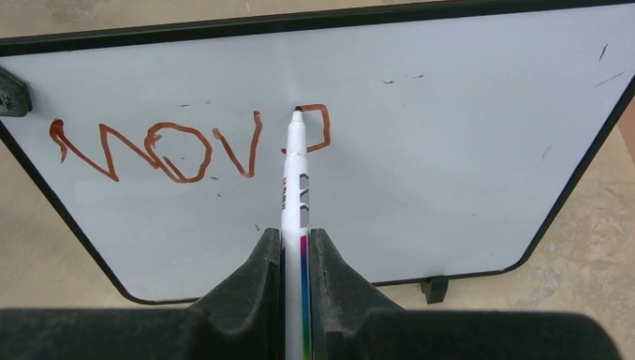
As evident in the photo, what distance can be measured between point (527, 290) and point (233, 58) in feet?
1.015

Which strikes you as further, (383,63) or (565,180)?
(565,180)

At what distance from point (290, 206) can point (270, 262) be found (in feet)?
0.142

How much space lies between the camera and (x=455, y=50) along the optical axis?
0.173 meters

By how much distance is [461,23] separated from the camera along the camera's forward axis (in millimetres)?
166

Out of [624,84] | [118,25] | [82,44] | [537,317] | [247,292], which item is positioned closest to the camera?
[537,317]

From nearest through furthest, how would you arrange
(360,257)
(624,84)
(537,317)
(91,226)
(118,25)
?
(537,317) < (624,84) < (91,226) < (360,257) < (118,25)

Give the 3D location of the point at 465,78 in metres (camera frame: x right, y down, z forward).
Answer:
(0.065, -0.045, 0.184)

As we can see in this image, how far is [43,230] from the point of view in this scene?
320 millimetres

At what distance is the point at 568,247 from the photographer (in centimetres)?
35.2

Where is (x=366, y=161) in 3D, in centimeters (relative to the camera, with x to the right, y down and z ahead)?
(2.5, -0.9, 21.4)

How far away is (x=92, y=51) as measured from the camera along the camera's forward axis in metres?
0.158

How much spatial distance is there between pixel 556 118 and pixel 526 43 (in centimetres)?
5.2

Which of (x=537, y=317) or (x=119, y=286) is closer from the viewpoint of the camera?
(x=537, y=317)

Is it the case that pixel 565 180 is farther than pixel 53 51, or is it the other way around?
pixel 565 180

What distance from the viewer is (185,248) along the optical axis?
0.256m

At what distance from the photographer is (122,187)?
0.213m

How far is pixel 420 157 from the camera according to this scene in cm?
21.5

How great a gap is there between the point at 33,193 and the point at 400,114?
1.004ft

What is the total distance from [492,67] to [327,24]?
0.249 ft

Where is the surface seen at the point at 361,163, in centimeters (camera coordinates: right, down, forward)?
(2.3, -0.8, 21.5)

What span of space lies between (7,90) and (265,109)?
0.103m

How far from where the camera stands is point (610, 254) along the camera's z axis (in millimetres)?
354
